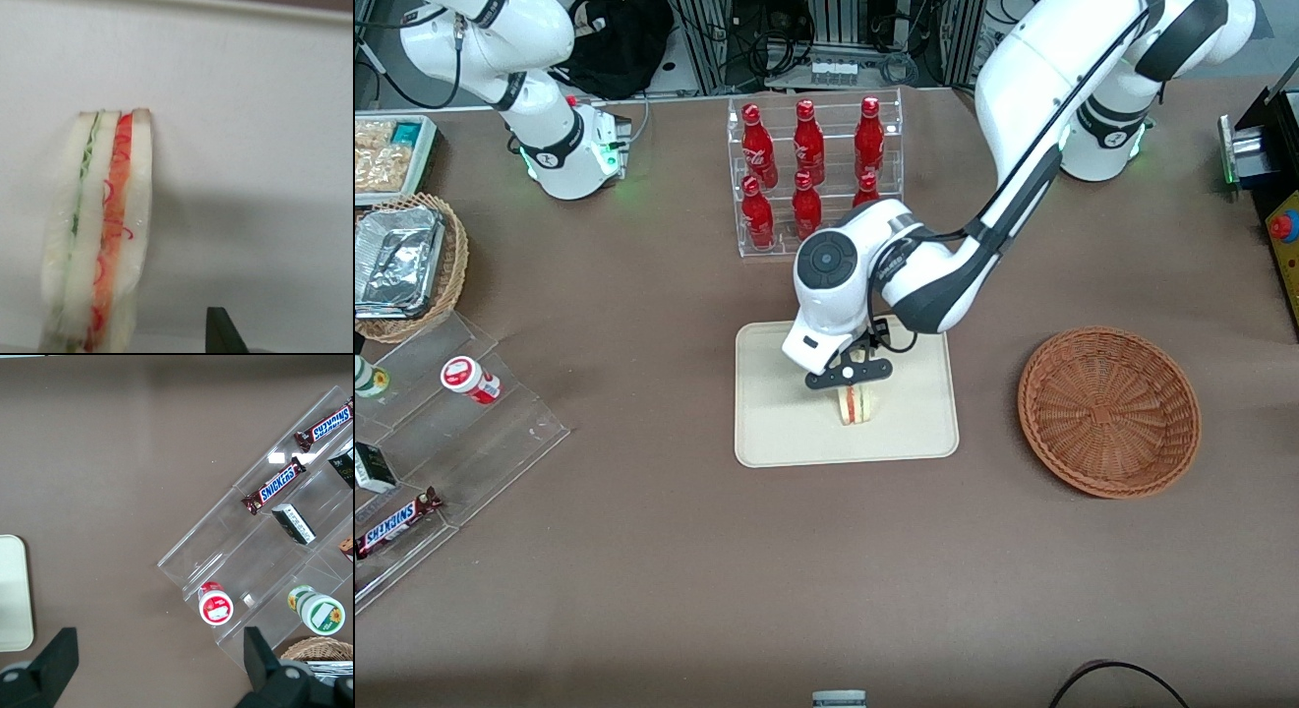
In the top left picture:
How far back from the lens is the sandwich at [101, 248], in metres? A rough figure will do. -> 0.17
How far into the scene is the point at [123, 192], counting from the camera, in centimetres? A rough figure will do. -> 18
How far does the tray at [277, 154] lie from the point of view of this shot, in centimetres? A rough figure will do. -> 24
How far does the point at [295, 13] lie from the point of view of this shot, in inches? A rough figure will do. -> 9
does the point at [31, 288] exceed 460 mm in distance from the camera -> nope
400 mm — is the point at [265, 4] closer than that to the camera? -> yep
